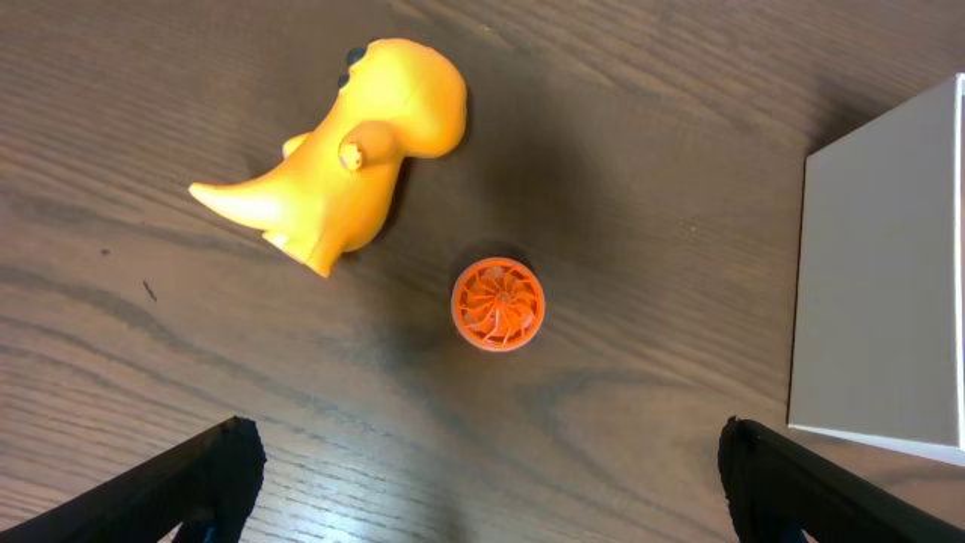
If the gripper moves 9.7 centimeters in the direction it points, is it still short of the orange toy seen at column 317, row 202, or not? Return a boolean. True
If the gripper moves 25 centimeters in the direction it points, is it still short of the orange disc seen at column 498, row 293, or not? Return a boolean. False
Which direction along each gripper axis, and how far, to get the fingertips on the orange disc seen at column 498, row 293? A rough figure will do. Right 0.01 meters, then down 0.05 meters, then forward 0.16 meters
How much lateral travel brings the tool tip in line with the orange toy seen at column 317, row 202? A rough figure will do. Left 0.08 meters
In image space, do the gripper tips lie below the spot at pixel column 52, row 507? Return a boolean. False
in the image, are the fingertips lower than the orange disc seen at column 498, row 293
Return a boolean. True
